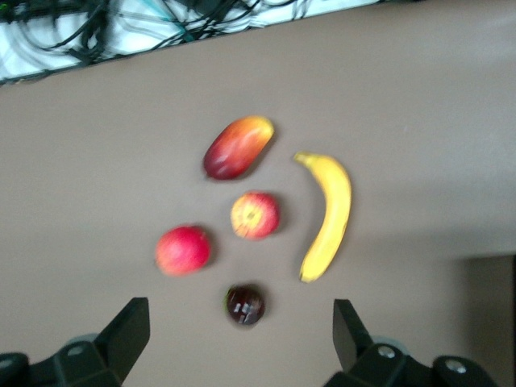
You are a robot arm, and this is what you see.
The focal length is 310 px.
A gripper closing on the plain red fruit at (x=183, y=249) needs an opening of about 0.082 meters.
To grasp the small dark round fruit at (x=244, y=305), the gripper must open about 0.057 meters.
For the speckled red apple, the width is 0.066 meters.
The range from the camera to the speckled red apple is 0.429 meters.
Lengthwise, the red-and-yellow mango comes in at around 0.115 meters.
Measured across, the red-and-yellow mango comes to 0.060 meters.
